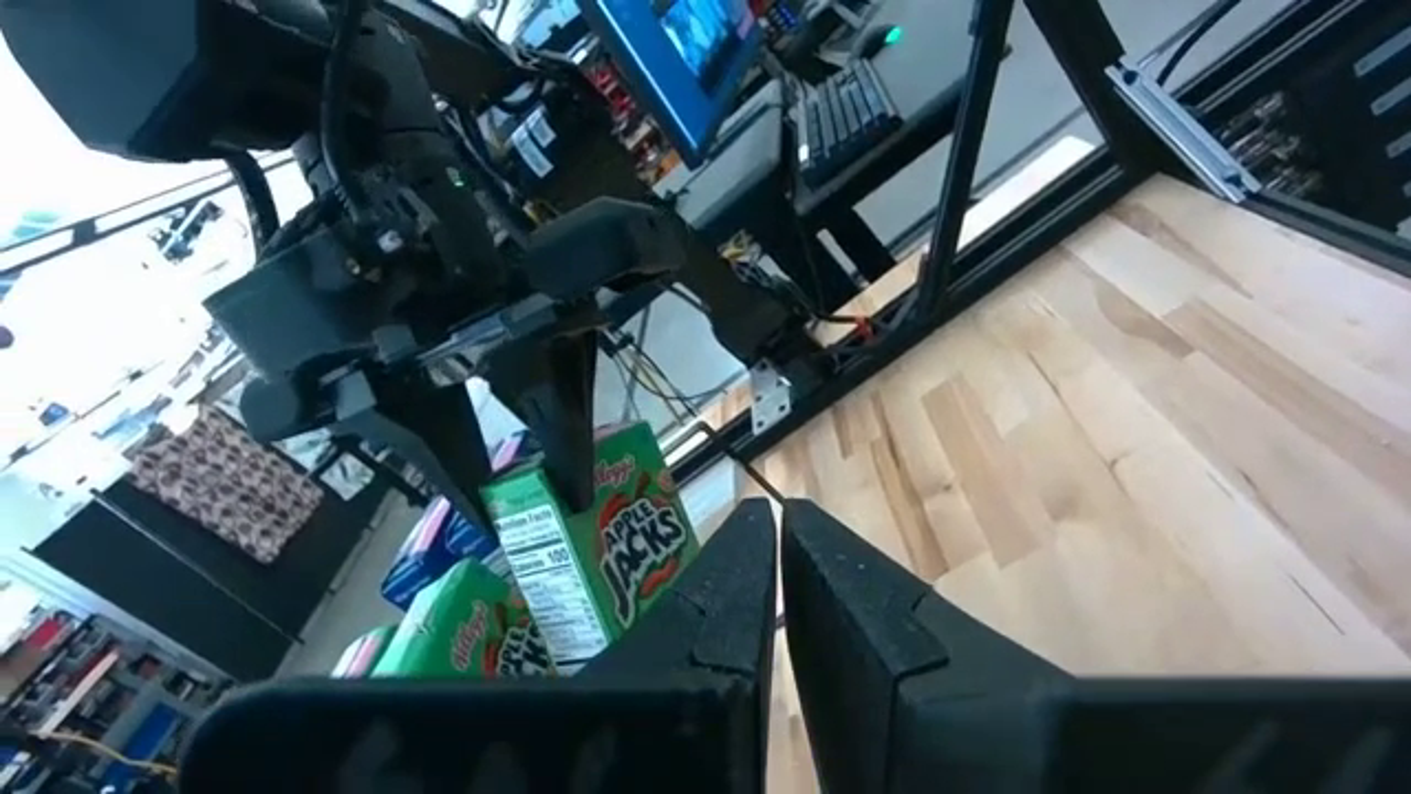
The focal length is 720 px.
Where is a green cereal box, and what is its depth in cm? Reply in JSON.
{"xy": [600, 559], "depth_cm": 28.5}
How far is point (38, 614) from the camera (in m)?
4.25
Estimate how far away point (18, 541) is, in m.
4.25
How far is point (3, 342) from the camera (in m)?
4.33
